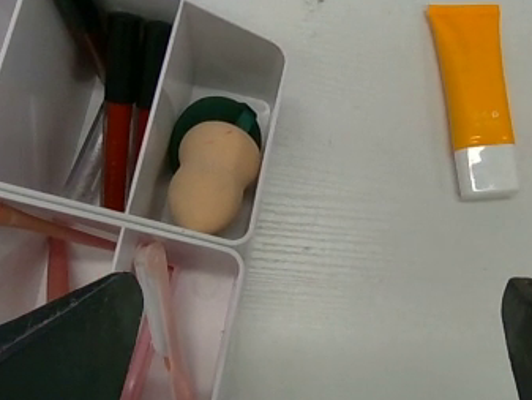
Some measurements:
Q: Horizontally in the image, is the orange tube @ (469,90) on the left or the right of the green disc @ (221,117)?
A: Right
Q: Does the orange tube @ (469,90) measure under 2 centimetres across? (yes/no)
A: No
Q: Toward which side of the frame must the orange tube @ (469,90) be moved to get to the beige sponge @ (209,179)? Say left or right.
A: Left
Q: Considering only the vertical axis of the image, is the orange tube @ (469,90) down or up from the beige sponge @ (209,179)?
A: Up
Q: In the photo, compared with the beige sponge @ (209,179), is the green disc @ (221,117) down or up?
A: Up
